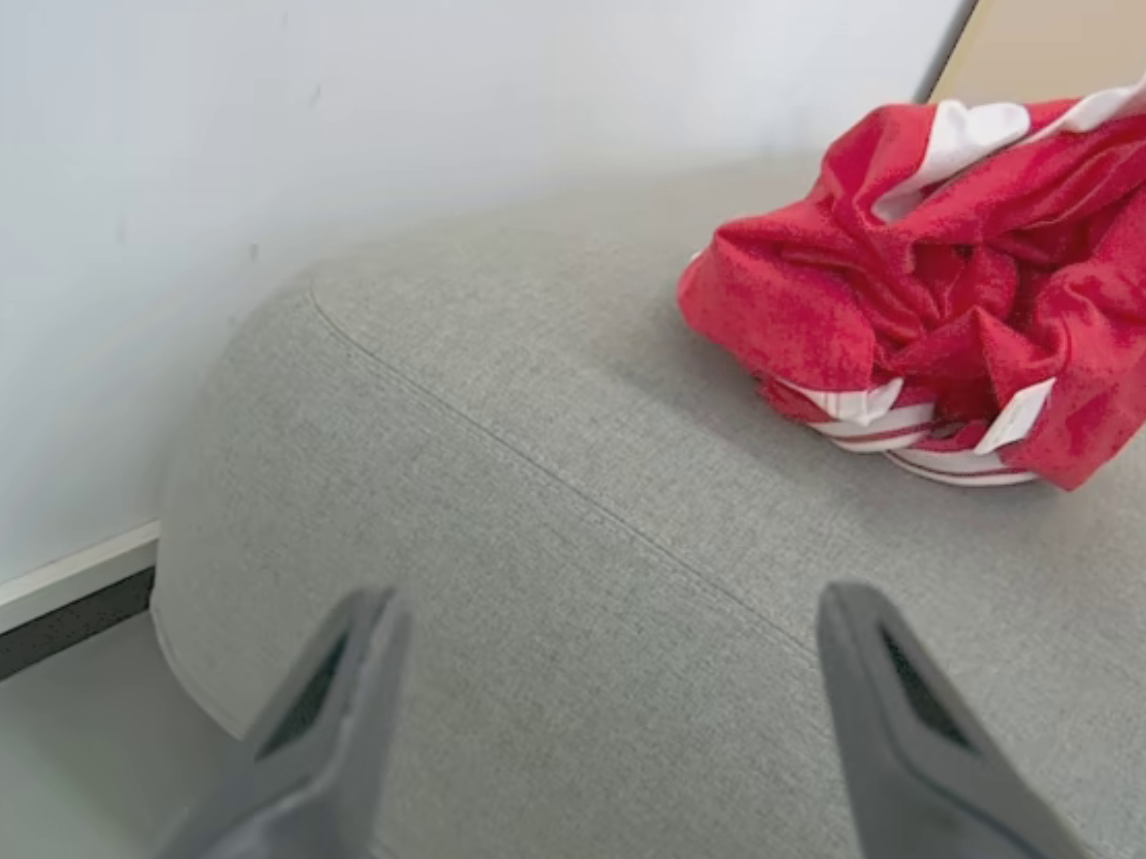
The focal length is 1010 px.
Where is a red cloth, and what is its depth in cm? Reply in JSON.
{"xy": [940, 309], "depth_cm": 39.4}
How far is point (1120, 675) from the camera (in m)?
0.383
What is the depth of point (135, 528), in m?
0.673
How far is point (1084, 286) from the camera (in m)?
0.371
